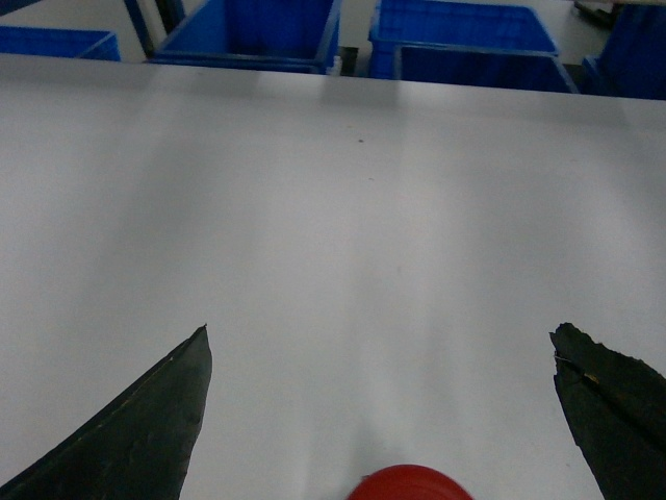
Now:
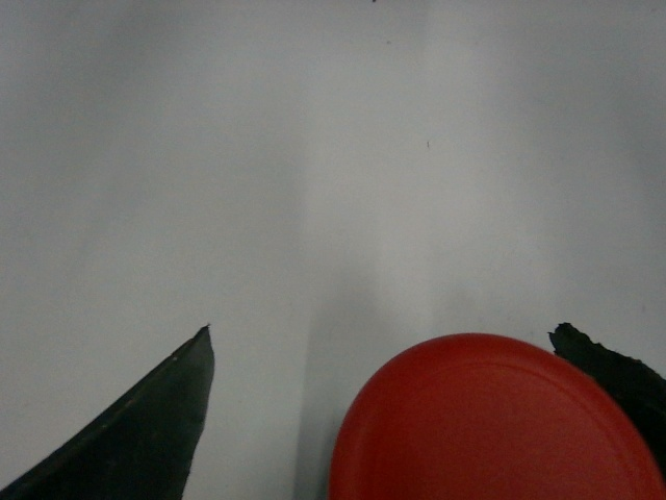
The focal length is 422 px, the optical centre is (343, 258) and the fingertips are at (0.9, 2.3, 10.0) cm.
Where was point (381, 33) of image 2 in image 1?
[365, 170]
